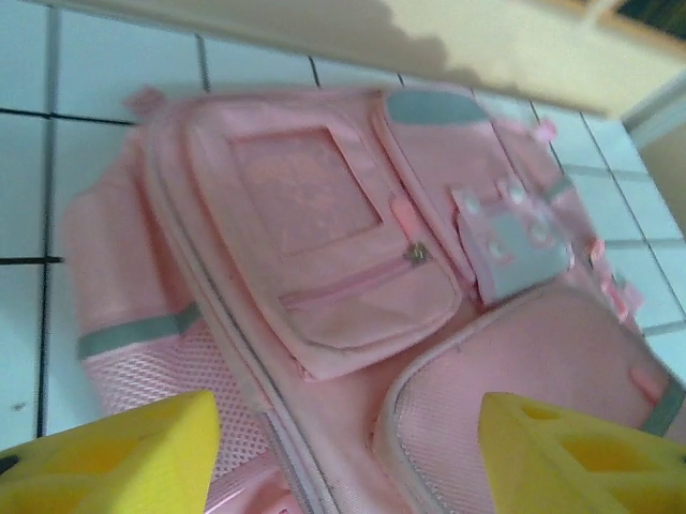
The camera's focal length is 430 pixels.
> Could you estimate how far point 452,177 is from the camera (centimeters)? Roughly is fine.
29
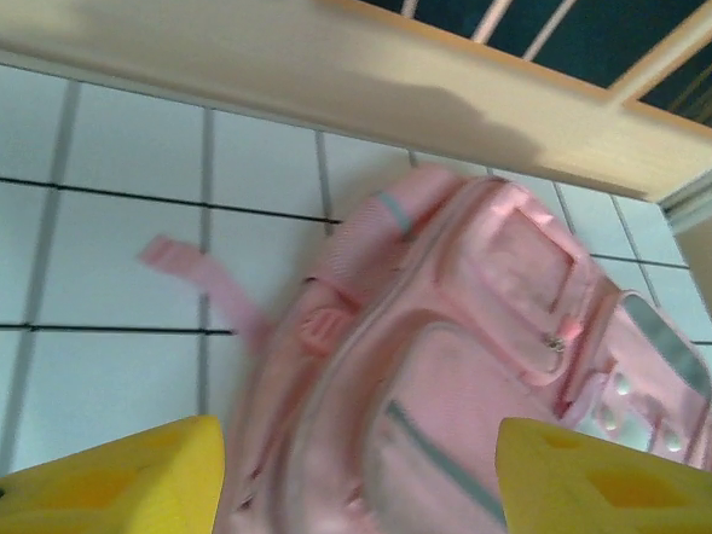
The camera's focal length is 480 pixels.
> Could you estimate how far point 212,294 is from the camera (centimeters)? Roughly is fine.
33
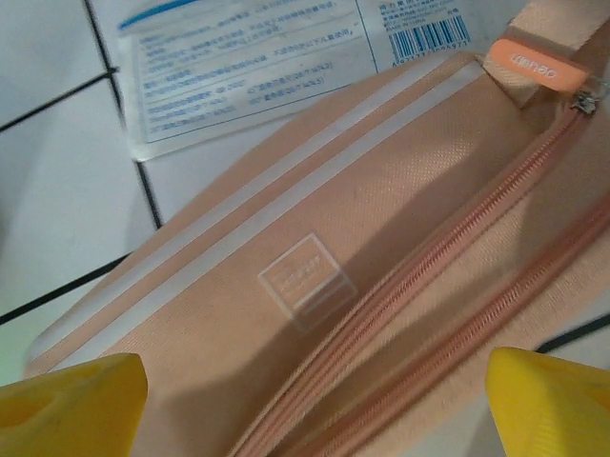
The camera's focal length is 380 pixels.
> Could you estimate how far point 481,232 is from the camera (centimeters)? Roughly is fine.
11
